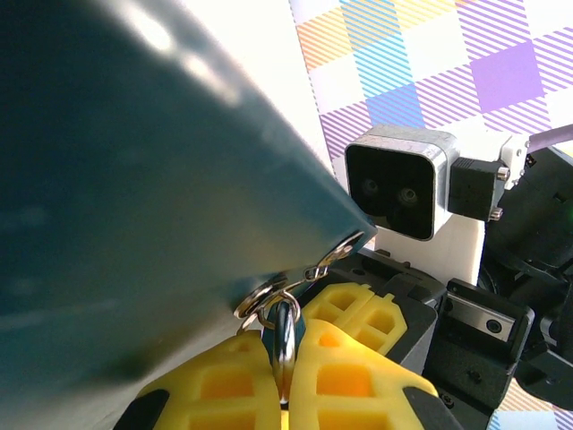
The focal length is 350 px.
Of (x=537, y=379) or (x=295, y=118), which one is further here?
(x=295, y=118)

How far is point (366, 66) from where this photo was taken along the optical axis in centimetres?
63.4

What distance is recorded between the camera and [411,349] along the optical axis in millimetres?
124

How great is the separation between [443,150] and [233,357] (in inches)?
4.23

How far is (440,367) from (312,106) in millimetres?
501

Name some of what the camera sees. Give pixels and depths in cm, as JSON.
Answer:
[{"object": "silvery shackle", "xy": [285, 336], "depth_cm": 7.0}]

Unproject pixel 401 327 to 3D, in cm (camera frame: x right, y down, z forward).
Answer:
(4.5, 4.2, 13.2)

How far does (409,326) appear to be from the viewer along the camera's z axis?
0.13 meters

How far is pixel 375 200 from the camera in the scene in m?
0.16

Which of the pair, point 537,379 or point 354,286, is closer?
point 354,286

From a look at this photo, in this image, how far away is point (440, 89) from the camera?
0.59 metres

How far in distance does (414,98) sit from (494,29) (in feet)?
0.50

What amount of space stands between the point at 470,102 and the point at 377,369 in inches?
24.83

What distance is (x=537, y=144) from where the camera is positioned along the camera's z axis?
0.582ft

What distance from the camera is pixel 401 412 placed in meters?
0.06

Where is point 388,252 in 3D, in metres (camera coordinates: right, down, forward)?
(0.057, 0.019, 0.187)

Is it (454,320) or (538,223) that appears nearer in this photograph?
(454,320)

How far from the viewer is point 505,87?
21.99 inches
